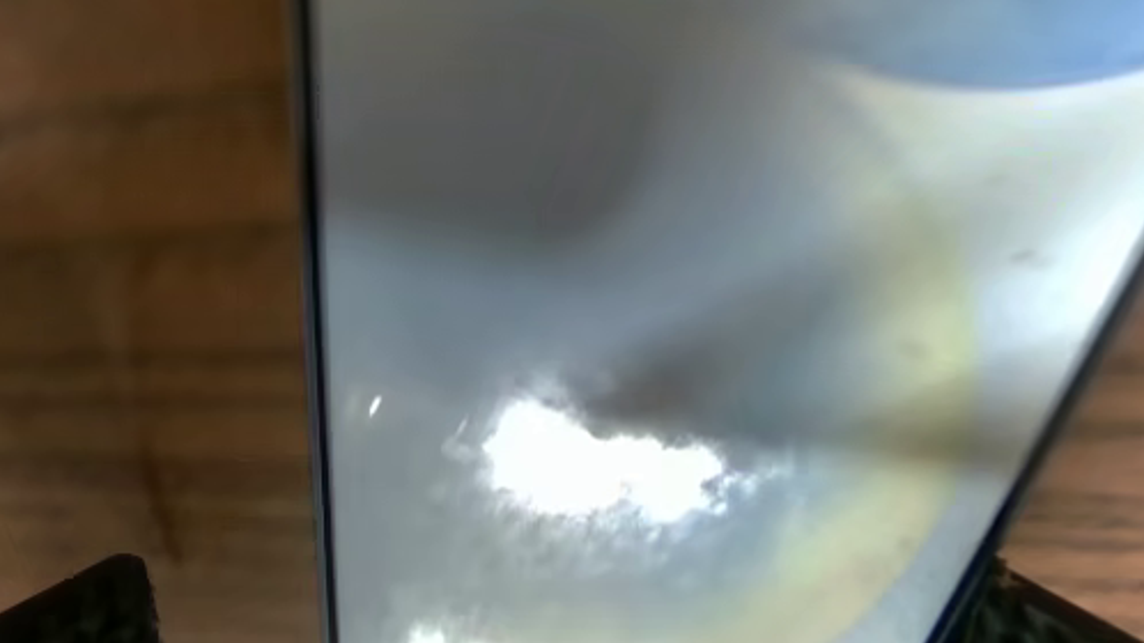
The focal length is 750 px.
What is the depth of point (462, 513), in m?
0.09
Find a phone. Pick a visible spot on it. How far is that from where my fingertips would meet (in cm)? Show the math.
Where the fingertips would meet: pixel (509, 596), depth ≈ 9.5 cm
Phone: pixel (727, 265), depth ≈ 7.3 cm
Forward = object depth - fingertip depth = 7.3 - 9.5 = -2.2 cm
Right of the fingertips ≈ 2.1 cm
Down from the fingertips ≈ -4.0 cm
Distance = sqrt(forward^2 + right^2 + down^2) = sqrt((-2.2)^2 + 2.1^2 + (-4.0)^2) = 5.0 cm
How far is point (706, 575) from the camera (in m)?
0.09
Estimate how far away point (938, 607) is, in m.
0.09
